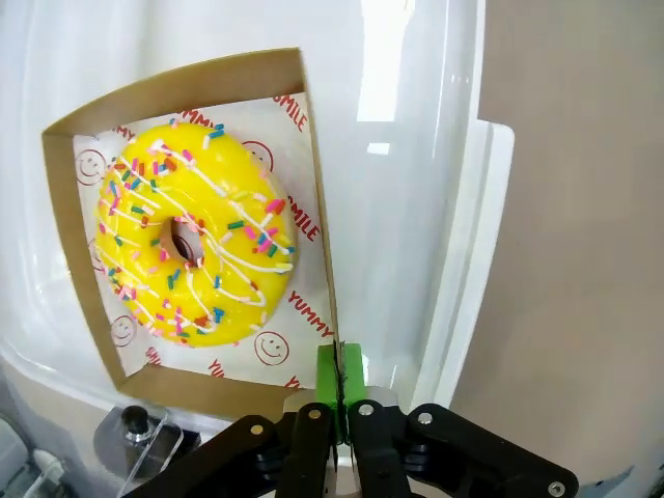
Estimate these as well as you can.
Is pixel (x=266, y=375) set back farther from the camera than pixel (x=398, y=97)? yes
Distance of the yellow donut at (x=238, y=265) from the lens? 13.3 cm
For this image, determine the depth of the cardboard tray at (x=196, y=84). 12.9 cm
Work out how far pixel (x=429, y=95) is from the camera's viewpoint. 13.5 cm
